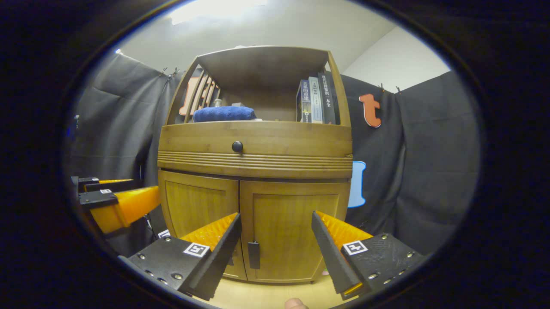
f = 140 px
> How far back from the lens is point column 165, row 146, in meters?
About 0.289 meters.
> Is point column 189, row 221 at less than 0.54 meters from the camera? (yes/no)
yes
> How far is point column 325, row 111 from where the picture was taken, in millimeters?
That's 403 millimeters.
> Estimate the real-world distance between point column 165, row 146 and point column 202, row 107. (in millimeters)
About 343 millimeters, straight-line.
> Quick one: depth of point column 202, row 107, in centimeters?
53.5 centimeters.
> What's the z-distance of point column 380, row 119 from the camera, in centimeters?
Estimated at 68.2 centimeters.
